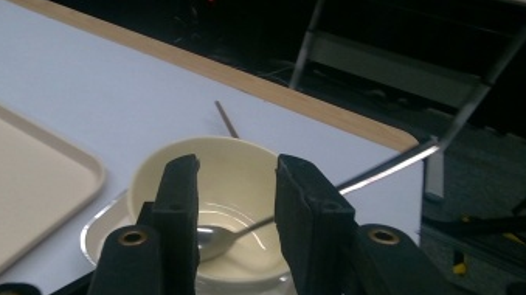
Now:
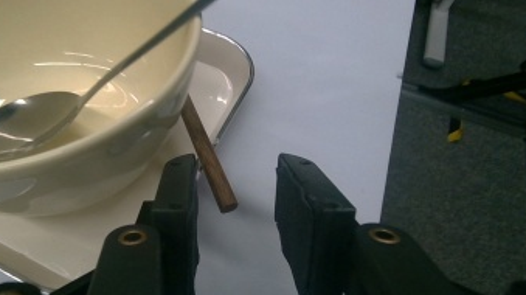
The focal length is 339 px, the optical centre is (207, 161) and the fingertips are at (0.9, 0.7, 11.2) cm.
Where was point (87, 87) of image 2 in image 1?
[237, 229]
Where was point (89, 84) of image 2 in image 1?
[237, 226]
